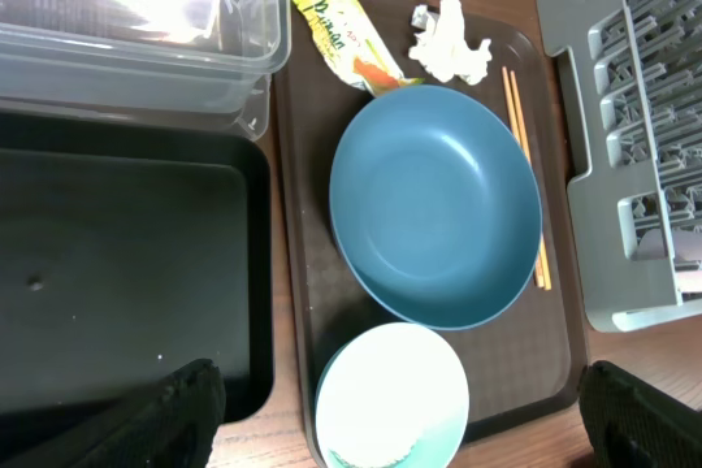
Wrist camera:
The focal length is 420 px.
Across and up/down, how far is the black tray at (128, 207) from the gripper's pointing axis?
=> 183 millimeters left, 35 millimeters down
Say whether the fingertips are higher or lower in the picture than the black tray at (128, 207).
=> lower
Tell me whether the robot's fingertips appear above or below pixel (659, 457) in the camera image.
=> above
